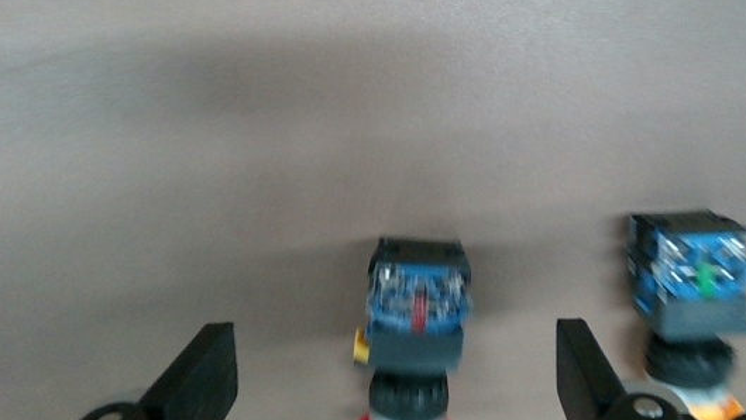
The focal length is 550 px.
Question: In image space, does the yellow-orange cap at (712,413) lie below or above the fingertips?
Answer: below

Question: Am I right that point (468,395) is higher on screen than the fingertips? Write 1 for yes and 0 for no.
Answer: 0

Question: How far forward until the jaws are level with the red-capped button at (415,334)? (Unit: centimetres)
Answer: 2 cm

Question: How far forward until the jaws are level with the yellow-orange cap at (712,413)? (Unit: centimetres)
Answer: 3 cm

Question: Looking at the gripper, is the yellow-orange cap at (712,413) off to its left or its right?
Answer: right

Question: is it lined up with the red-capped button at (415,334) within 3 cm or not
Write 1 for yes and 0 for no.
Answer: 1

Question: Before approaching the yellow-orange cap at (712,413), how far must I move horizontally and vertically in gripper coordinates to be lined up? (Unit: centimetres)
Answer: 11 cm to the right; 5 cm down

